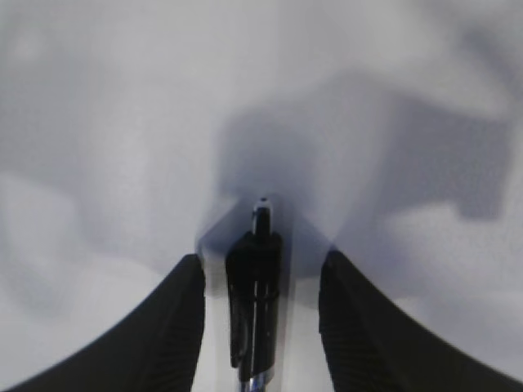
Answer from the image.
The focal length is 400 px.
Operator: Relative to the gripper's current aim, how far over and up or down is the pen at [255, 306]?
Robot: Left by 1 mm / down by 9 mm.
Operator: Camera distance of the pen at [255, 306]?
Robot: Around 117 mm.
